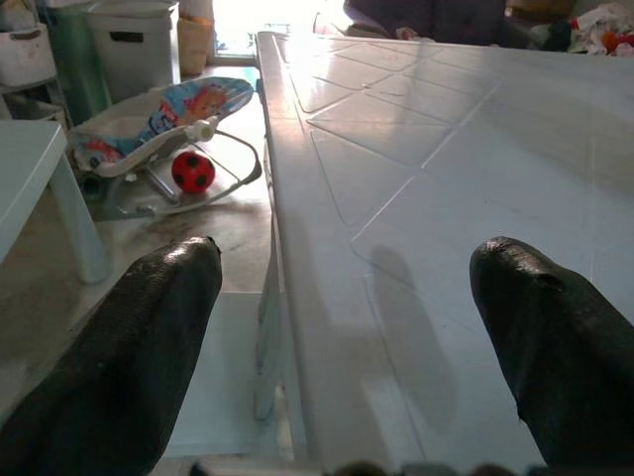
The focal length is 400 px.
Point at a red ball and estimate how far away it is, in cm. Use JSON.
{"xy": [192, 173], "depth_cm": 131.0}
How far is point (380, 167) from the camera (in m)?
0.266
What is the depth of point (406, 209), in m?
0.225
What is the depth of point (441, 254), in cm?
19.5
